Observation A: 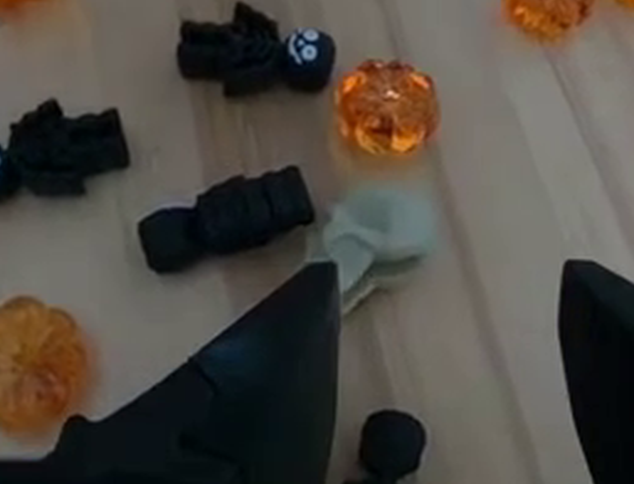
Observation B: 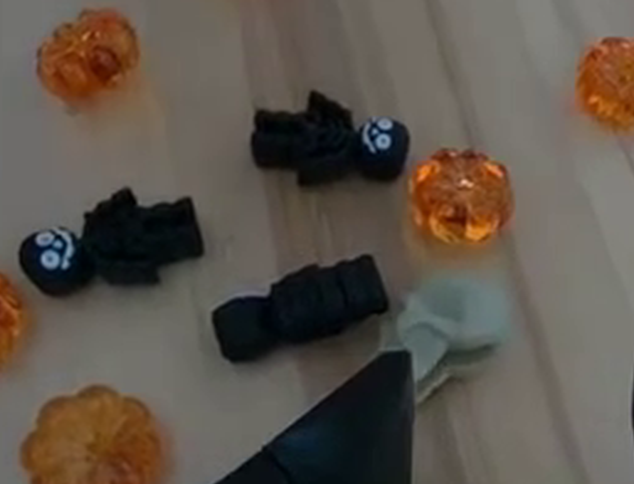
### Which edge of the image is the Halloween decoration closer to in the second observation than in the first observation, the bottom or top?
Bottom.

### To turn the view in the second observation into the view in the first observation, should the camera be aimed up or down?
Down.

